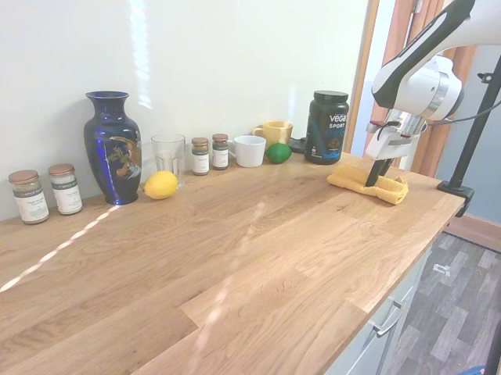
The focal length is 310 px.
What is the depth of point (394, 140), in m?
0.762
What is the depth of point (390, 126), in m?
0.735
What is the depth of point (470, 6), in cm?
46.6
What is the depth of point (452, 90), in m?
0.615
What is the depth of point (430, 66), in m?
0.679
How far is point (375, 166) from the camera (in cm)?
82.6
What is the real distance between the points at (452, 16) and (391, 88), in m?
0.162
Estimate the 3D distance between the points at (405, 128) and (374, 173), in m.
0.143
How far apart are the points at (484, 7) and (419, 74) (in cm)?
17.2
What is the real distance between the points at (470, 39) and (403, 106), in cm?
18.1
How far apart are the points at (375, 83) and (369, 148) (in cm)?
16.0
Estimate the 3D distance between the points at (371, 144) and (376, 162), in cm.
9.3
